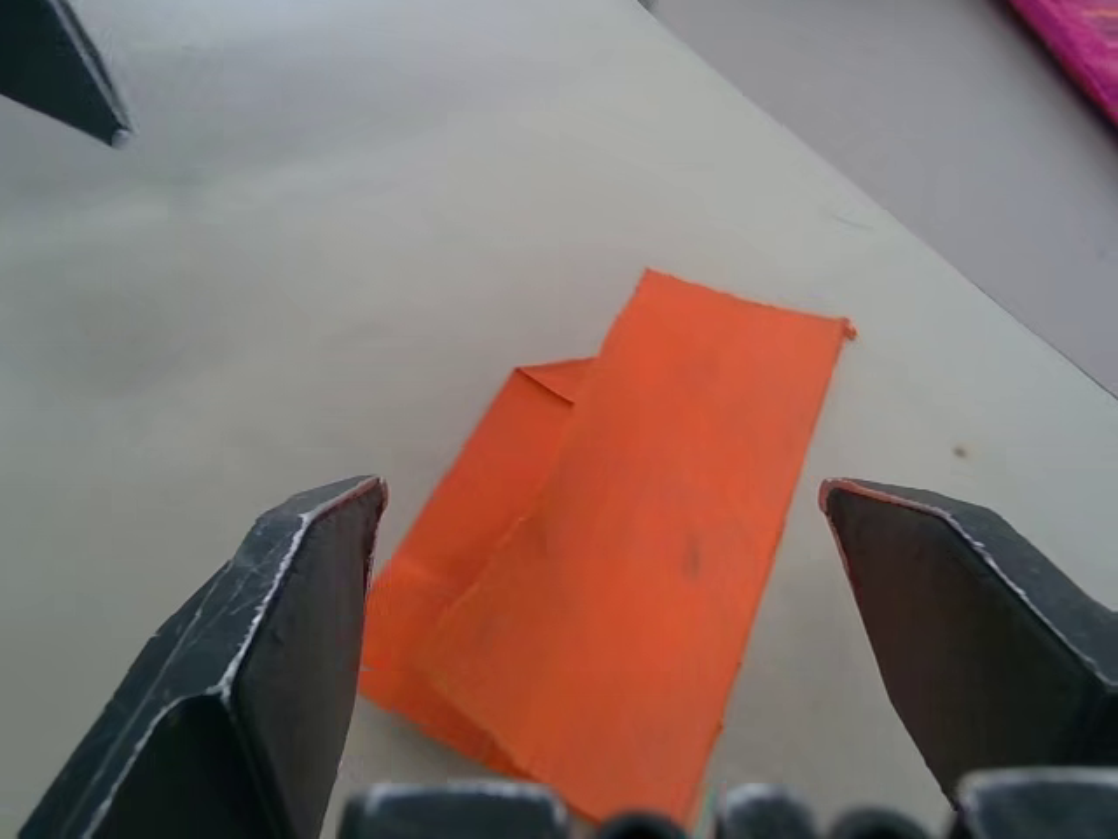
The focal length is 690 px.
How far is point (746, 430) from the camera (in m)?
0.146
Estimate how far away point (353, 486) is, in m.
0.093
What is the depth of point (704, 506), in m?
0.133
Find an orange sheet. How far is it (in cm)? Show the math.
Pixel: (634, 479)
Edges: (444, 480), (763, 583)
Span in pixels = √((763 − 444)² + (583 − 480)²) = 335 px
Actual span ≈ 6.6 cm
Depth = focal length × actual span ÷ span in pixels = 690 × 6.6 ÷ 335 = 13.6 cm
